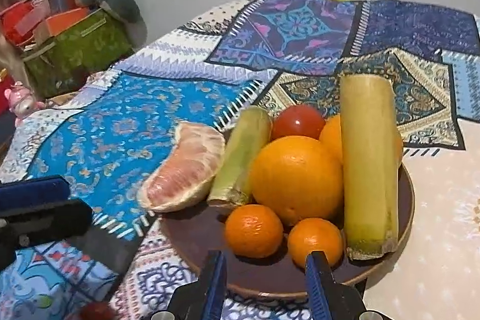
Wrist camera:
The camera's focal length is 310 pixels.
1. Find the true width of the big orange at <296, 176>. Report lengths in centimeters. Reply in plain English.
The width across the big orange at <296, 176> works out to 5.9 centimeters.
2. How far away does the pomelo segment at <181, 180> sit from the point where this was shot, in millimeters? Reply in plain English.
Seen from the camera, the pomelo segment at <181, 180> lies at a depth of 227 millimeters.
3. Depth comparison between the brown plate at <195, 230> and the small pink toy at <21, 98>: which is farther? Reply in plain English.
Given the brown plate at <195, 230> and the small pink toy at <21, 98>, the farther one from the lens is the small pink toy.
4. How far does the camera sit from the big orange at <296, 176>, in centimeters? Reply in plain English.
In camera coordinates, the big orange at <296, 176> has a depth of 18.7 centimeters.
